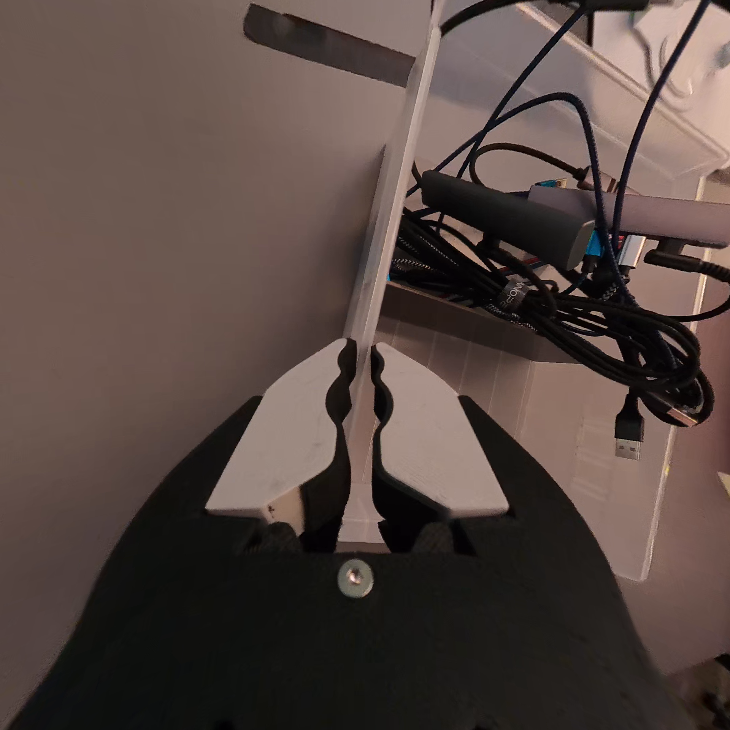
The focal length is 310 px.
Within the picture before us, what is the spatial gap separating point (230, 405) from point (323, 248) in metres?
0.131

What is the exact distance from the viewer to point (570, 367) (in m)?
0.295

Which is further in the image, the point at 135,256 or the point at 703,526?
the point at 703,526

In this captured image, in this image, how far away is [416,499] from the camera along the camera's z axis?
6.6 cm

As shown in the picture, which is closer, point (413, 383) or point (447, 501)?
point (447, 501)

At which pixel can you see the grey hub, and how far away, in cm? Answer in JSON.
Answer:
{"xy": [509, 217], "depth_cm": 16.0}

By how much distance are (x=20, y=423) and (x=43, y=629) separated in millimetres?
126

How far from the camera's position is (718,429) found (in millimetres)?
371

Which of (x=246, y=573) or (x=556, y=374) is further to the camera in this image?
(x=556, y=374)

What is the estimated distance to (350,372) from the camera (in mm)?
125

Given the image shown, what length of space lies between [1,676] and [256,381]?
8.78 inches

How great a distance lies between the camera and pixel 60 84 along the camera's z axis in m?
0.178

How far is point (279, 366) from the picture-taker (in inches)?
8.67

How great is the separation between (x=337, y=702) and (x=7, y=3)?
1.110 ft

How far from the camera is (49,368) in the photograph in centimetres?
18.2

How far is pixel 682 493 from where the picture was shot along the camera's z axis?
1.169ft

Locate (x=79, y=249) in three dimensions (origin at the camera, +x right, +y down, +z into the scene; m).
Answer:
(-0.172, -0.070, 0.184)

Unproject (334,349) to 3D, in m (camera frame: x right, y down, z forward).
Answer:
(-0.012, -0.006, 0.117)
